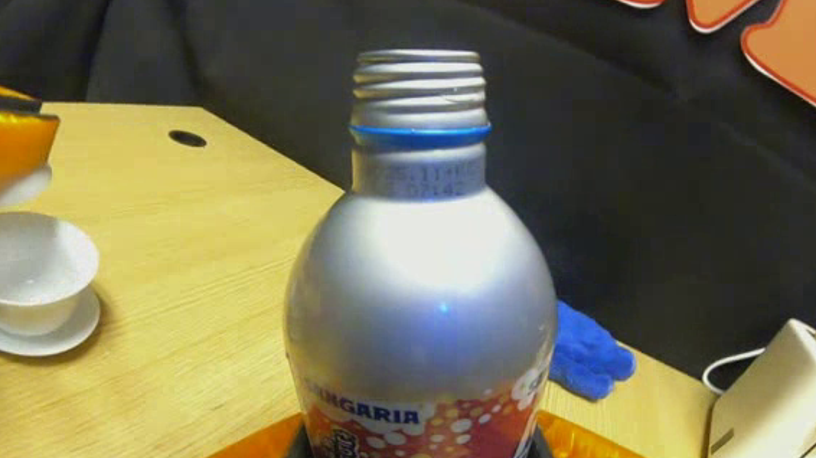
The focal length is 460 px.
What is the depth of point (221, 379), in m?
0.234
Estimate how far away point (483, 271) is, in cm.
8.4
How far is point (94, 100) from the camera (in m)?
0.677
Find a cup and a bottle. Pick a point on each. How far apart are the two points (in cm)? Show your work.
Cup: pixel (16, 251), depth ≈ 18.3 cm
Bottle: pixel (420, 308), depth ≈ 8.0 cm
Difference across the image ≈ 21.8 cm
Depth difference = 18.3 − 8.0 = 10.3 cm
Distance = √(difference across the image² + depth difference²) = √(21.8² + 10.3²) = 24.1 cm
